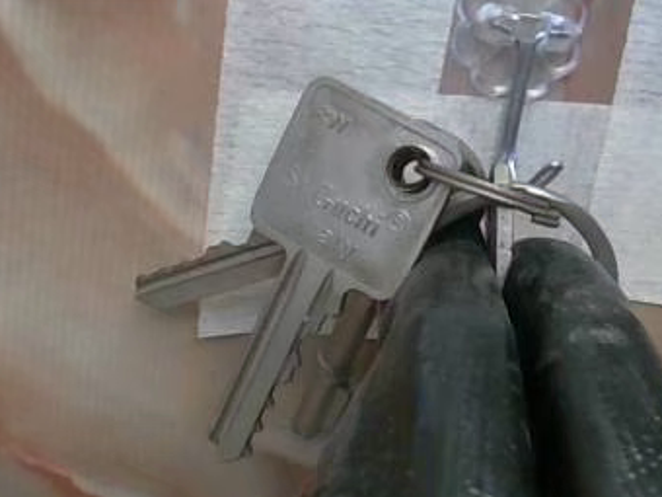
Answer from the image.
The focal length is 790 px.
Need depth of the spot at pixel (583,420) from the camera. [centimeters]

approximately 6.1 cm

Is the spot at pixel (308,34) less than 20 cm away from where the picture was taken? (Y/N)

Y

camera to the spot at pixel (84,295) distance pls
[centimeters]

approximately 12.4 cm

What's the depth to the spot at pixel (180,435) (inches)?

approximately 5.4 in

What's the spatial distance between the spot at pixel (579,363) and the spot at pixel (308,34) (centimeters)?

approximately 6.8 cm

